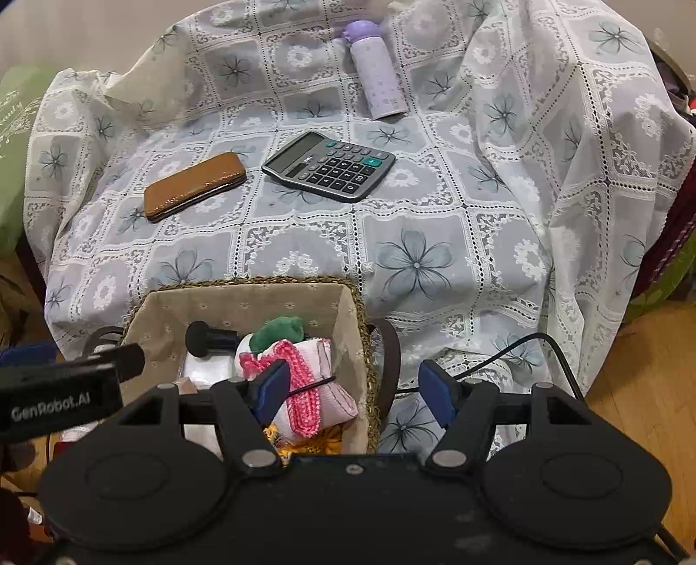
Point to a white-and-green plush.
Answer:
(278, 330)

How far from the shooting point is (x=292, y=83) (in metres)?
0.49

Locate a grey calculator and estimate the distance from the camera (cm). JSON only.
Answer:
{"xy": [330, 165], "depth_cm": 39.4}

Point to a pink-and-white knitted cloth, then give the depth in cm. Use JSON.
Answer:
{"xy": [304, 406], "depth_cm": 20.4}

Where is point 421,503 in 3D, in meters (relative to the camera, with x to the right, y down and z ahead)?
(0.011, 0.036, 0.045)

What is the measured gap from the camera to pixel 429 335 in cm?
32.6

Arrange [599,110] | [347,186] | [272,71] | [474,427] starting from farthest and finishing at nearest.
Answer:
[272,71] > [347,186] > [599,110] > [474,427]

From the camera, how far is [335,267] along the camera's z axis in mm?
311

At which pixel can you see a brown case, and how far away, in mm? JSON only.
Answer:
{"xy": [193, 185], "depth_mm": 384}

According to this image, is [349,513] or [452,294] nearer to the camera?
[349,513]

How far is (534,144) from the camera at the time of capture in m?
0.34

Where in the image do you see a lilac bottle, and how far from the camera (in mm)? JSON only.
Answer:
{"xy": [376, 74], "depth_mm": 452}

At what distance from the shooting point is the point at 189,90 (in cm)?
49.5

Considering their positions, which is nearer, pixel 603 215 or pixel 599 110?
pixel 599 110

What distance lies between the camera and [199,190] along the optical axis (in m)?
0.38

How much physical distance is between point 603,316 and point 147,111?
838 mm

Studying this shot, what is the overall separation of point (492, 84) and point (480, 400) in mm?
500

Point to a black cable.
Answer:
(560, 358)

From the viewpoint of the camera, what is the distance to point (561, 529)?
0.03 meters

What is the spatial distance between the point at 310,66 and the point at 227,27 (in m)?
0.18

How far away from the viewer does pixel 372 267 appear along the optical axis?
31.0 cm

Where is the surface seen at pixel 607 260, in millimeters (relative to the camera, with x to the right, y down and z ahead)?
(246, -26, 250)

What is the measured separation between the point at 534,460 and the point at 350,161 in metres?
0.40
